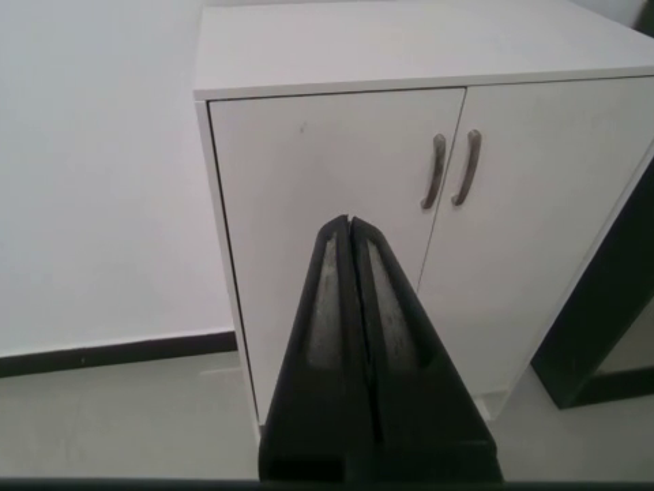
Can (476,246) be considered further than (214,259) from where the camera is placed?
No

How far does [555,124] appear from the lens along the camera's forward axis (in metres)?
0.439

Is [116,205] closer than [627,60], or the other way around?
[627,60]

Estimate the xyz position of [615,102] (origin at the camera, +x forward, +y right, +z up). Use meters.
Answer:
(0.435, 0.275, 0.136)

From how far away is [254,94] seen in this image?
0.351 m

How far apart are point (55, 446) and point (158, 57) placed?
0.740 meters

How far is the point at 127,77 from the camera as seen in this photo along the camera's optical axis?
581 millimetres

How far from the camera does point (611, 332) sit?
2.451 feet

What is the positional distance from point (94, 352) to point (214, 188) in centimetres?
69.5

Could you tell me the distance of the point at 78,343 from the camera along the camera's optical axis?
0.898 metres

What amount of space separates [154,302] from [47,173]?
312mm

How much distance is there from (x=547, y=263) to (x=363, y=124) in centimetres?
34.1

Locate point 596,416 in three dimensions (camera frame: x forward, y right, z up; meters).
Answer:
(0.925, 0.552, -0.351)

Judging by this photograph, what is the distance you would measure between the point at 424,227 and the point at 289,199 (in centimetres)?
16.0

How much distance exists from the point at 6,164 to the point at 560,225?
750 millimetres

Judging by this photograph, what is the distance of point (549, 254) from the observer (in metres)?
0.572

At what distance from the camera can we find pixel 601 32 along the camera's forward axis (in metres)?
0.492

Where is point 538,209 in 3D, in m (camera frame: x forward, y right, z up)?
(0.515, 0.240, 0.041)

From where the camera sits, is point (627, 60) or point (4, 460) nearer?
point (627, 60)

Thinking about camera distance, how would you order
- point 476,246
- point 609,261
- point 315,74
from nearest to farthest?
point 315,74, point 476,246, point 609,261

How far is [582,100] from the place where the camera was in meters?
0.425

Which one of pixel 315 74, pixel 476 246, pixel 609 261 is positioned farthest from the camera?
pixel 609 261

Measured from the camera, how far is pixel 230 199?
414 mm
